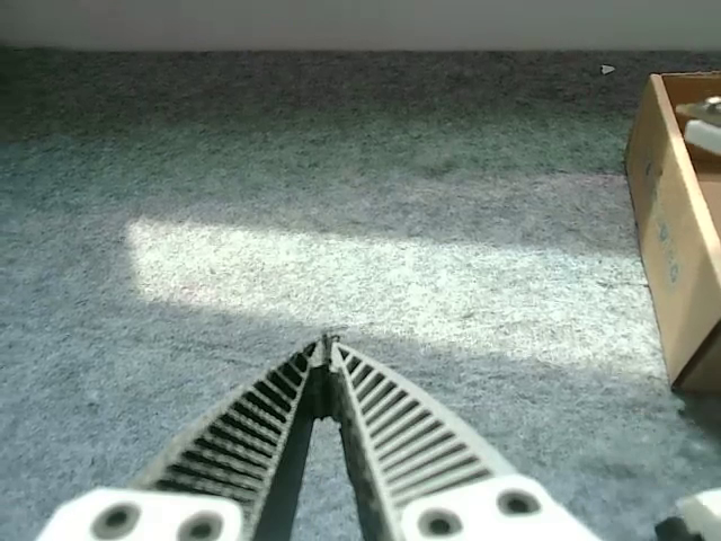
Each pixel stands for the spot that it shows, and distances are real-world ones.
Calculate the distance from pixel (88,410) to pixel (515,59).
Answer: Roughly 36.6 cm.
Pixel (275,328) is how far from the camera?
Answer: 23.9 cm.
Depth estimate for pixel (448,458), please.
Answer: Approximately 8.9 cm.
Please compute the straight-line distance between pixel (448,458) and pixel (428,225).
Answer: Roughly 19.6 cm.
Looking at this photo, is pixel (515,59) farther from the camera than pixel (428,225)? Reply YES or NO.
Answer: YES
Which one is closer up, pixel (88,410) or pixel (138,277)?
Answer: Pixel (88,410) is the nearer one.
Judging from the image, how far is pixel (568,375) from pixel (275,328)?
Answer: Around 12.9 cm, point to point.
